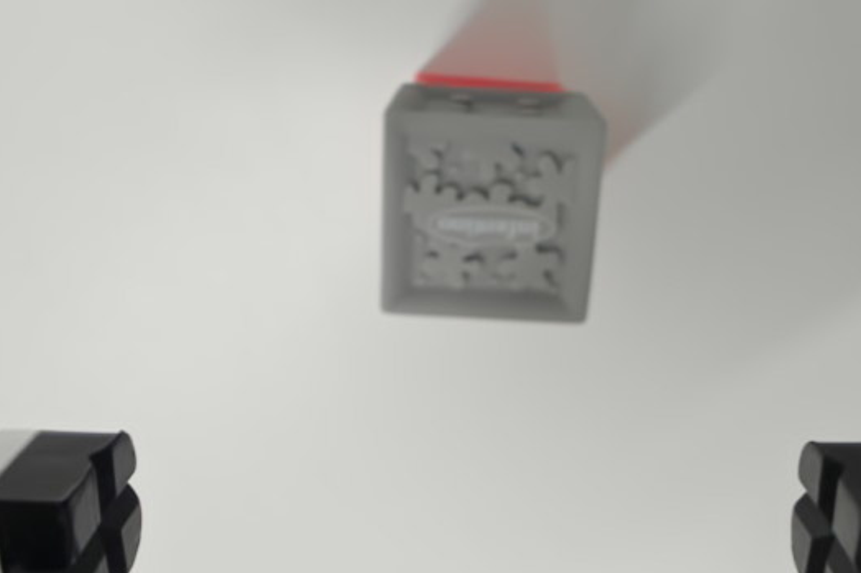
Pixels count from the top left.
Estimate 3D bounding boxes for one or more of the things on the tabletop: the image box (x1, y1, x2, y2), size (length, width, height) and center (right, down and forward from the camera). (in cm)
- gray toy block: [383, 84, 606, 322]; [5.3, 5.3, 10.6]; [1.8, -3.6, 25.8] cm

